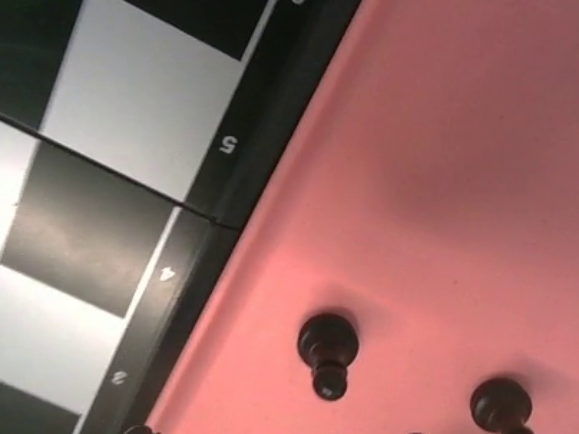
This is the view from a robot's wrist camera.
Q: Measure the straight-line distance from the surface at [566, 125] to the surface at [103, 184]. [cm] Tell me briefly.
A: The surface at [103, 184] lies at a distance from the surface at [566, 125] of about 10.2 centimeters.
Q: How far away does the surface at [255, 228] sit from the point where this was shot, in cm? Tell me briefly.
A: The surface at [255, 228] has a depth from the camera of 12.4 centimeters.
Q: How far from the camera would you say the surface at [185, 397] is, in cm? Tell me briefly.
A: The z-distance from the camera to the surface at [185, 397] is 15.0 centimeters.
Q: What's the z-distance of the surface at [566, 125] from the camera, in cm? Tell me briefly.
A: Along the camera's viewing axis, the surface at [566, 125] is 12.7 centimeters out.
